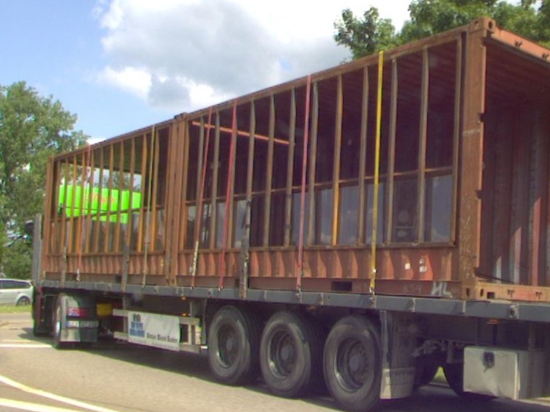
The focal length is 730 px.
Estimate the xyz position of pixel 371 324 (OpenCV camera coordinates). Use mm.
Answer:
(1030, 1214, 7681)

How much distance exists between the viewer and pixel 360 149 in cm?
1166

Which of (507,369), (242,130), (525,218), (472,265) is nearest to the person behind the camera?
(507,369)

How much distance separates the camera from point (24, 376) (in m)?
10.2

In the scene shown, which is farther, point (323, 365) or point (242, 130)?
point (242, 130)

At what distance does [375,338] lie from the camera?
762cm

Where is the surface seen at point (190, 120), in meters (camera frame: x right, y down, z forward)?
(-1.23, -1.22, 11.38)

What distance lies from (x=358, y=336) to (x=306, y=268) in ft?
3.88

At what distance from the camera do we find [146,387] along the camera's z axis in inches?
374

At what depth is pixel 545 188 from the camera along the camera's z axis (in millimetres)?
8809

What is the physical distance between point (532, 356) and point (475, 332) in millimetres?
1182

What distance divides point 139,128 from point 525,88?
6698mm

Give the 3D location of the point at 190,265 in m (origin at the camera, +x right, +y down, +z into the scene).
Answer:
(-1.22, 0.86, 10.99)

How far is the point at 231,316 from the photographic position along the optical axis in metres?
10.0

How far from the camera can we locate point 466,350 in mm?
7249

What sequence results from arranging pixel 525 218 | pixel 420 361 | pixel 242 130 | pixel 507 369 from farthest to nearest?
pixel 242 130, pixel 525 218, pixel 420 361, pixel 507 369

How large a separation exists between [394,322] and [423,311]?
26.5 inches

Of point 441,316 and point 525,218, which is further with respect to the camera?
point 525,218

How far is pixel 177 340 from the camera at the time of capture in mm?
11188

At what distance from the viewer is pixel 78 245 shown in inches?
667

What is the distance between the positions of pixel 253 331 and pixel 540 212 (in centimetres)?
395

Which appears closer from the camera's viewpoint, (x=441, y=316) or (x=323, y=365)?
(x=441, y=316)

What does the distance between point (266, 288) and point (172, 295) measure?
8.33 ft
